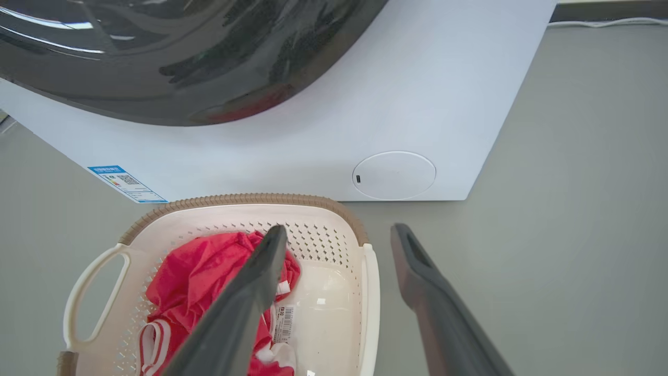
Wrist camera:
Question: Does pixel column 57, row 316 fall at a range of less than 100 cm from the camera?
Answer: yes

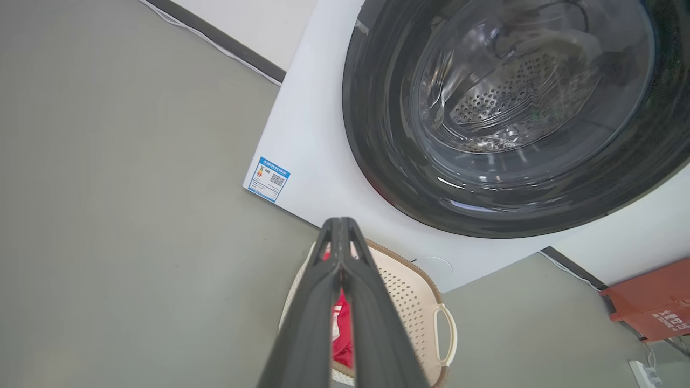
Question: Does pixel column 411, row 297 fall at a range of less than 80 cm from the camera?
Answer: yes

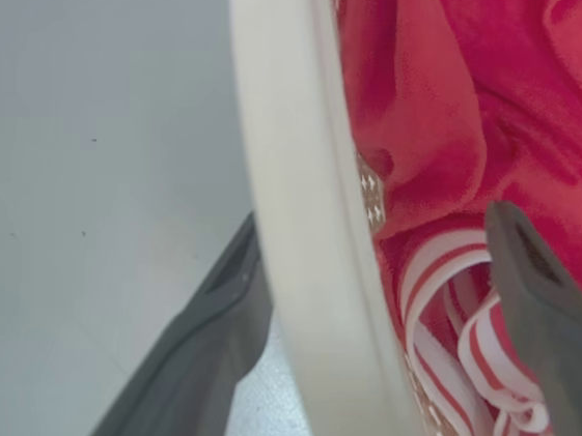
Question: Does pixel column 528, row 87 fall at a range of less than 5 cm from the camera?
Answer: no

